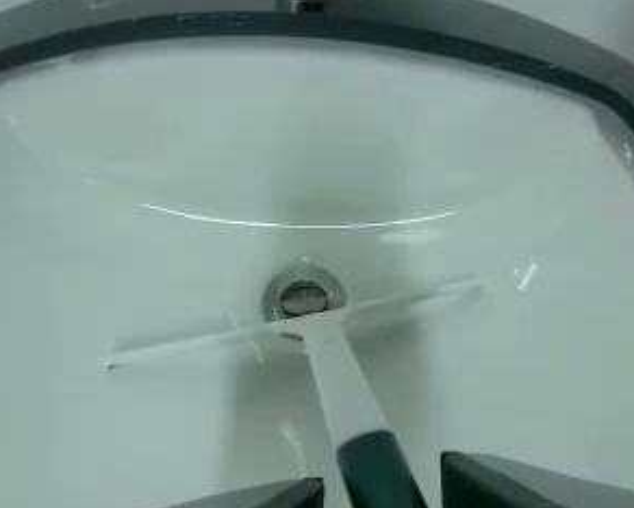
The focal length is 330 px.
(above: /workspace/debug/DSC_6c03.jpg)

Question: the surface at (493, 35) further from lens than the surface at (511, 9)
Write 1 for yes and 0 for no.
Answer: 0

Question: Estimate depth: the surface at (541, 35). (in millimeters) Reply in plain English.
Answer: Relative to the camera, the surface at (541, 35) sits at a depth of 196 millimetres.

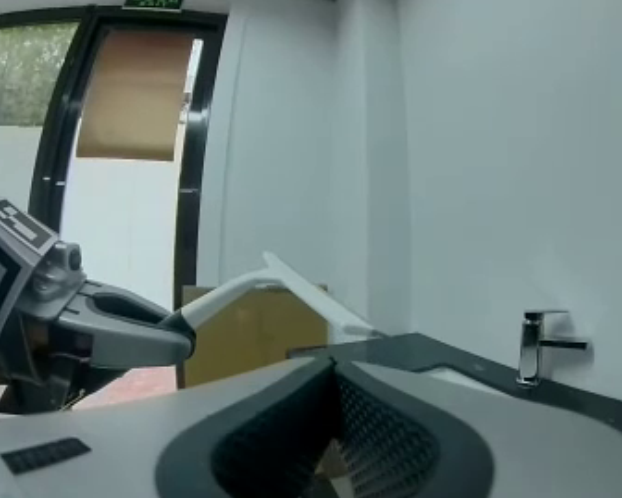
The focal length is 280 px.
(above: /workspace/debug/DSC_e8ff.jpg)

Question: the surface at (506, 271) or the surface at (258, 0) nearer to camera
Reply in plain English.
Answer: Between the surface at (506, 271) and the surface at (258, 0), the one that comes first in depth is the surface at (506, 271).

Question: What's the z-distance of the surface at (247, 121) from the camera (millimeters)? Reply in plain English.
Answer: The surface at (247, 121) has a depth from the camera of 1204 millimetres.

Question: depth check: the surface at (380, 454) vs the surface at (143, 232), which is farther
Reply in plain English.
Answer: Between the surface at (380, 454) and the surface at (143, 232), the more distant from the lens is the surface at (143, 232).

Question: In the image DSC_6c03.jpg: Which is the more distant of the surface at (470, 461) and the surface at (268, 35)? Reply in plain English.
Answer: Of the surface at (470, 461) and the surface at (268, 35), the more distant from the viewpoint is the surface at (268, 35).

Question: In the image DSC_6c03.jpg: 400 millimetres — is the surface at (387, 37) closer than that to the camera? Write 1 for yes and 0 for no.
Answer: 1

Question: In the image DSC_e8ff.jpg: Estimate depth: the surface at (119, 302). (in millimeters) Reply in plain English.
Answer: From the lens, the surface at (119, 302) is about 239 millimetres away.

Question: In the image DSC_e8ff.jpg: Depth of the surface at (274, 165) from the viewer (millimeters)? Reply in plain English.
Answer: The picture puts the surface at (274, 165) at a depth of 1226 millimetres.

